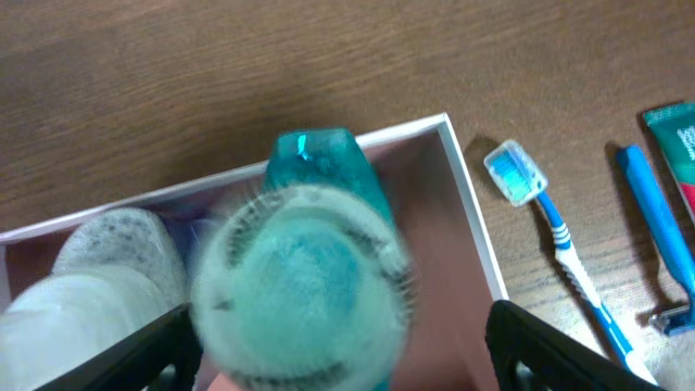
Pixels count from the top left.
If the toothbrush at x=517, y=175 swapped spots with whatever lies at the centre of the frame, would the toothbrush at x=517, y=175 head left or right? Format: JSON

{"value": "left"}

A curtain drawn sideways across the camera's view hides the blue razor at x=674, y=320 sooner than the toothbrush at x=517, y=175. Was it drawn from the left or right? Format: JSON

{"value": "right"}

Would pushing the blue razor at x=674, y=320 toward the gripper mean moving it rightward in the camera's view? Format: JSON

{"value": "no"}

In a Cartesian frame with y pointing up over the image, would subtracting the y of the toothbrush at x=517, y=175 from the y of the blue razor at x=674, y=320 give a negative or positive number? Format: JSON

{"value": "negative"}

